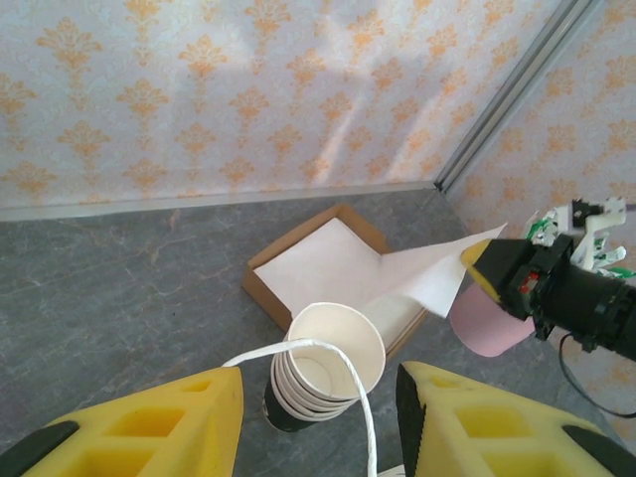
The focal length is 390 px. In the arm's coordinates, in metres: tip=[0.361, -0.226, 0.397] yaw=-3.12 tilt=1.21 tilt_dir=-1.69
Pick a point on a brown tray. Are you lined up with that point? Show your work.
Brown tray: pixel (257, 282)
Where the gripper would land if lowered straight down: below the image
Error right in the image ≈ 0.033 m
Error up in the image ≈ 0.261 m
Image right, in the arm's axes = (cos(yaw), sin(yaw)) = (cos(-3.12), sin(-3.12)) = (-1.000, -0.022)
Image up, in the arm's axes = (-sin(yaw), cos(yaw)) = (0.022, -1.000)
Move = error right × image right + error up × image up = 0.033 × (-1.000, -0.022) + 0.261 × (0.022, -1.000) = (-0.027, -0.262) m
Target = tip + move = (0.361, -0.226) + (-0.027, -0.262) = (0.334, -0.488) m
Distance to move = √((-0.027)² + (-0.262)²) = 0.263 m
Lined up (within 0.02 m)? 0.263 ≥ 0.02, so no
